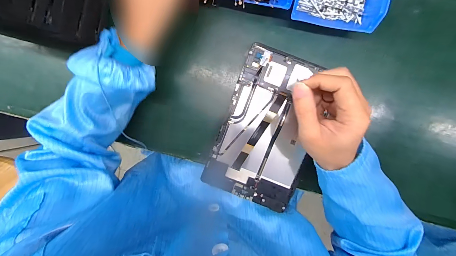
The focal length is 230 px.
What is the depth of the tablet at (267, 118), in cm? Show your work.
Opposite edges: (295, 56), (242, 198)
Physical size ~ 24.6 cm
Apparent size = sqrt((295 - 242)**2 + (198 - 56)**2) = 152 px
Depth = focal length * physical size / apparent size = 230 * 24.6 / 152 = 37.2 cm
